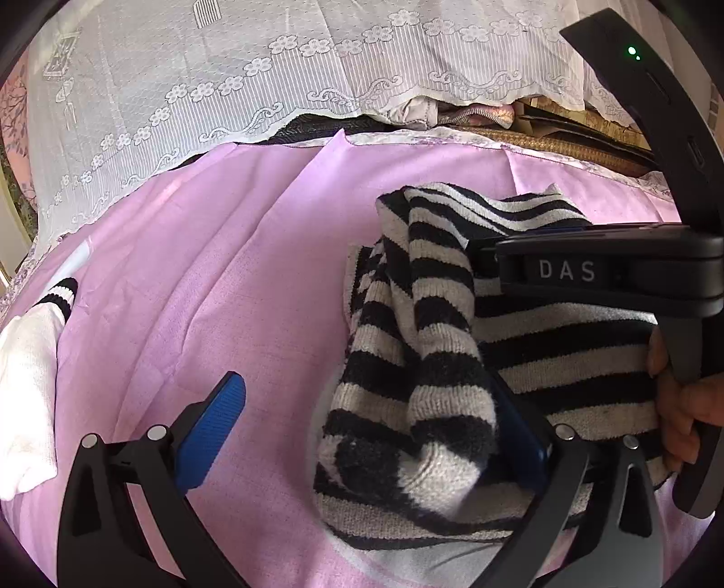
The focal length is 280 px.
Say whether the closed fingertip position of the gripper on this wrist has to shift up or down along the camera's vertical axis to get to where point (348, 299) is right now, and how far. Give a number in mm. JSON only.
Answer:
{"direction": "up", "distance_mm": 33}

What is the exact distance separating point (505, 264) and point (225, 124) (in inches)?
22.01

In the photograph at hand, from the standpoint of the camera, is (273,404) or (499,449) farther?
(273,404)

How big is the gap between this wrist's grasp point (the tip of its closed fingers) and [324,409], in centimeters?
2.8

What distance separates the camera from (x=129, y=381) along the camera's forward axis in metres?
0.13

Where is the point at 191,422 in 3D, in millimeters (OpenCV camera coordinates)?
(-53, 40, 70)

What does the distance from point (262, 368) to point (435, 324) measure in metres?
0.10

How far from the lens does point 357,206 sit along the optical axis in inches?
10.34

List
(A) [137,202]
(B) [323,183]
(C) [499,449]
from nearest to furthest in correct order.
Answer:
1. (C) [499,449]
2. (B) [323,183]
3. (A) [137,202]

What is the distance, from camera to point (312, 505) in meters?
0.10

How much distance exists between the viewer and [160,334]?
6.17 inches

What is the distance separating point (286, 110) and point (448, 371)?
0.53 meters

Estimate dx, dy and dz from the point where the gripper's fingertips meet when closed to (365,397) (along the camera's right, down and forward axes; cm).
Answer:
(0.2, 0.2, -3.2)

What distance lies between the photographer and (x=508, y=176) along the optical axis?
0.893 feet

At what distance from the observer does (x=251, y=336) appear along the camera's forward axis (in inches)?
6.46

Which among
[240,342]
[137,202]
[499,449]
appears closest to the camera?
[499,449]

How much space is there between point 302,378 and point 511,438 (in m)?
0.11

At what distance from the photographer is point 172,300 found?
0.17m

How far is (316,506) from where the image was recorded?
0.314ft

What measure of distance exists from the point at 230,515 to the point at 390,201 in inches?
7.53

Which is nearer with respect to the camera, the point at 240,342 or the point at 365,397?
the point at 365,397

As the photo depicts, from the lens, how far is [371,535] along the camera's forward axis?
75mm

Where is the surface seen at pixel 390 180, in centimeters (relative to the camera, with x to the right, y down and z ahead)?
(3.4, -12.8, 28.7)

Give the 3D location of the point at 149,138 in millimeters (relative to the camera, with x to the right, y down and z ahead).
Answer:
(-443, -333, 389)

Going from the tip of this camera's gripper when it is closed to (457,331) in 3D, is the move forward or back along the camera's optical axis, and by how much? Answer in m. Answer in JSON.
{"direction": "back", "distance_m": 0.036}

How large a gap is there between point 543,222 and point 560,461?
0.18m

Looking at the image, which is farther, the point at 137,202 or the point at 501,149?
the point at 137,202
